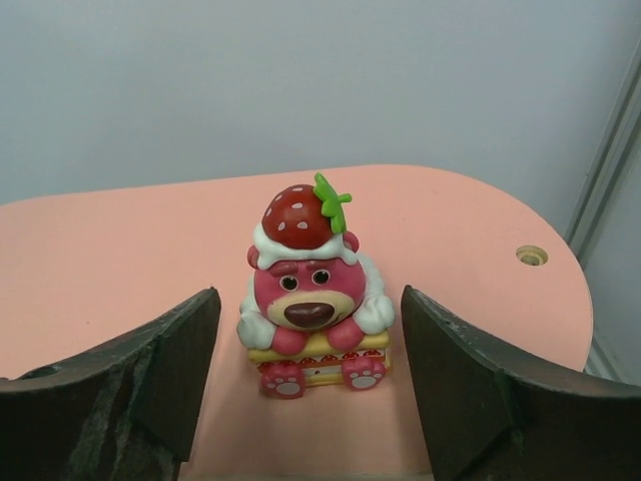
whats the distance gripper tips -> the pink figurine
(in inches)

Around 1.4in.

